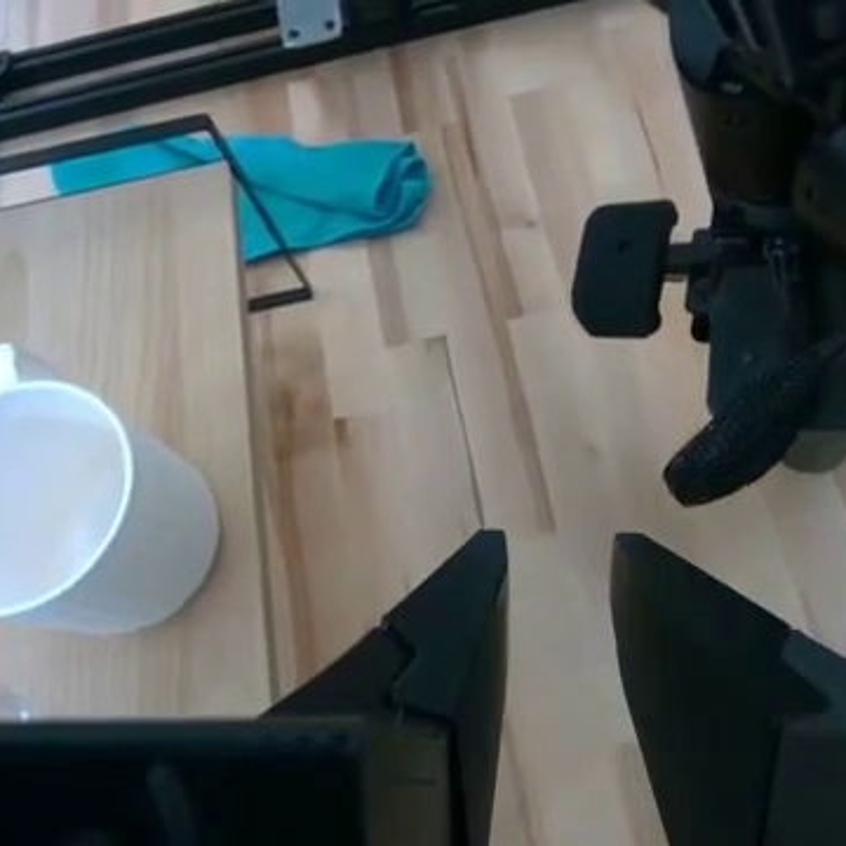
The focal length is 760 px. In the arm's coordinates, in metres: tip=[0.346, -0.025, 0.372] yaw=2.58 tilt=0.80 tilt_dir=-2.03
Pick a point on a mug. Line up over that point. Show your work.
Mug: at (50, 511)
Where the gripper would land: (581, 736)
Offset right in the image ~ -0.209 m
Offset up in the image ~ 0.074 m
Image right, in the arm's axes = (cos(yaw), sin(yaw)) = (cos(2.58), sin(2.58)) = (-0.846, 0.533)
Image up, in the arm's axes = (-sin(yaw), cos(yaw)) = (-0.533, -0.846)
Move = offset right * image right + offset up * image up = -0.209 * (-0.846, 0.533) + 0.074 * (-0.533, -0.846) = (0.137, -0.174) m
Target = tip + move = (0.346, -0.025) + (0.137, -0.174) = (0.483, -0.199) m
Length of the move = sqrt(0.137**2 + (-0.174)**2) = 0.221 m
Lined up to begin with (within 0.02 m)? 0.221 >= 0.02, so no
